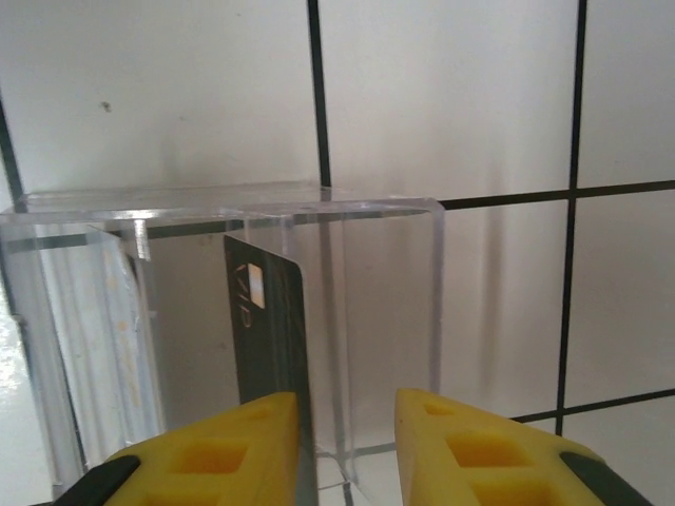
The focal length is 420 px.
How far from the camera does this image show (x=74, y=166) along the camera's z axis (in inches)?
5.26

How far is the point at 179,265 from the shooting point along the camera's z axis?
0.145 meters

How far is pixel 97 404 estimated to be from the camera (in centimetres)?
15.0

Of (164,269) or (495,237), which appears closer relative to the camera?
(164,269)

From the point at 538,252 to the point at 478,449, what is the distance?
0.395ft

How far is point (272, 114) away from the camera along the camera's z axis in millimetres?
141

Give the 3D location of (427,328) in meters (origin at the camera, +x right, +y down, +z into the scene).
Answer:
(0.036, 0.029, 0.168)

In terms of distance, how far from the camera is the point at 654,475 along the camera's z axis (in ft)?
0.681

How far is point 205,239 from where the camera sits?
0.475 feet

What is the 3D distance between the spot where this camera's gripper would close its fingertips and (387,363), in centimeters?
7.7

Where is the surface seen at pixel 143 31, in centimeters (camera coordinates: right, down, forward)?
(-6.0, -7.1, 12.9)

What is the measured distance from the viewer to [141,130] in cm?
13.5

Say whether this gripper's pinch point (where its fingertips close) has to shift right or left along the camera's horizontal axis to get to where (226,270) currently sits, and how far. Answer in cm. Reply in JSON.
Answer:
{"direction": "left", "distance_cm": 4.1}

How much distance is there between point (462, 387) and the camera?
0.581 ft

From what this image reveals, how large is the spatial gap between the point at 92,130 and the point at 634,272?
219mm

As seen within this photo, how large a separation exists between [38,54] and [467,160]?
0.478ft

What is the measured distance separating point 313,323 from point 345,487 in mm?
77

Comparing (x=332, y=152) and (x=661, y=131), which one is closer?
(x=332, y=152)

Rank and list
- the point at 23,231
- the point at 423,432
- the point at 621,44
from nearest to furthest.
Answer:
the point at 423,432, the point at 23,231, the point at 621,44

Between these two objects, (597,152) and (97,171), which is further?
(597,152)

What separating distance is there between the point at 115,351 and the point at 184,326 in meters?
0.025

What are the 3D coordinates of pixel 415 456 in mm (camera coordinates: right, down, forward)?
(13, 33, 69)

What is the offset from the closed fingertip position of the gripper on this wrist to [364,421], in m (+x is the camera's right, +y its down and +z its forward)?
(0.009, 0.033, 0.077)

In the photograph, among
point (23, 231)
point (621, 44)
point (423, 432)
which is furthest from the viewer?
point (621, 44)

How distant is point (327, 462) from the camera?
17.3 centimetres

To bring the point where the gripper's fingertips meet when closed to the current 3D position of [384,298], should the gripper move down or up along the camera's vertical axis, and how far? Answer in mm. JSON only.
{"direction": "up", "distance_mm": 18}

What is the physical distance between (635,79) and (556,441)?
0.161m
